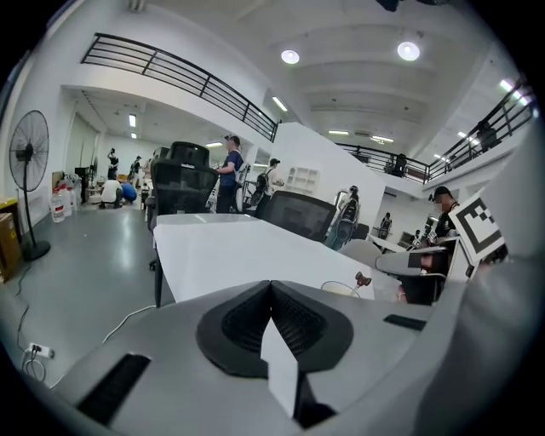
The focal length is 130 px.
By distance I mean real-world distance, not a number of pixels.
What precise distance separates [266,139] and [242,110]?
1164 millimetres

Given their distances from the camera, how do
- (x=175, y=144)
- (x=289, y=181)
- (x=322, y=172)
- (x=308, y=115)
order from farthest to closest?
(x=308, y=115) → (x=289, y=181) → (x=322, y=172) → (x=175, y=144)

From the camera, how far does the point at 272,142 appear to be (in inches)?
157.13

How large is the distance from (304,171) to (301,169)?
0.129m

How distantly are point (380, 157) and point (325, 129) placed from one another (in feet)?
12.577

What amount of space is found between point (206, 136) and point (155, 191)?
3961 millimetres

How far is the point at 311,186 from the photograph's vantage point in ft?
10.851

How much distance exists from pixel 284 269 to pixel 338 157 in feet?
11.675

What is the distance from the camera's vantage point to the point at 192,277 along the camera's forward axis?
0.721 feet

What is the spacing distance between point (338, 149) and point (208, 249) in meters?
3.741

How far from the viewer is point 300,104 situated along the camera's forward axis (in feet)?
14.149

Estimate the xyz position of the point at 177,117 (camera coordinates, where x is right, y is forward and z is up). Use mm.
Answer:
(-2220, 2188, 2447)

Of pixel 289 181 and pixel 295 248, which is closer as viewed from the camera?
pixel 295 248

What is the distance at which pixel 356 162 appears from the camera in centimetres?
268.7

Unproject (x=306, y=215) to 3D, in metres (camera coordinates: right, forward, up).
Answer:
(0.206, 0.704, 0.027)

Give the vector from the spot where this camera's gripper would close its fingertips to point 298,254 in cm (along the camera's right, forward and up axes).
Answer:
(9.4, 34.2, -7.2)

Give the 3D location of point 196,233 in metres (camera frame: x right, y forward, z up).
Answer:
(-0.256, 0.408, -0.048)

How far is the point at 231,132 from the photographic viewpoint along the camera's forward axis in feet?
9.182

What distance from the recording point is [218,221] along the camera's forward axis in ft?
1.943

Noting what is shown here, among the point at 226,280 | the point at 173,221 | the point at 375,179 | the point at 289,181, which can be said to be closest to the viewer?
the point at 226,280

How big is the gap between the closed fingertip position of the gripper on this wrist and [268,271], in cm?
21.9

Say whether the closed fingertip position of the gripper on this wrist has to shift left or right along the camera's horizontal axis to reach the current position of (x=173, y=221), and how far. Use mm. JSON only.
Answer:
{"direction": "left", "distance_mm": 390}

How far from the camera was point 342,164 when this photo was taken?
2.869 meters

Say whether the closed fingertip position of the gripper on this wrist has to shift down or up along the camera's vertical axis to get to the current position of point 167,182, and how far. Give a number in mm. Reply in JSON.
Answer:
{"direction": "up", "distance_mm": 284}

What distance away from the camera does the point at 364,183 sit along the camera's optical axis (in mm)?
2635

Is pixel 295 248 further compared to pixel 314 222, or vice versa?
pixel 314 222

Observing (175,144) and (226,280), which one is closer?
(226,280)
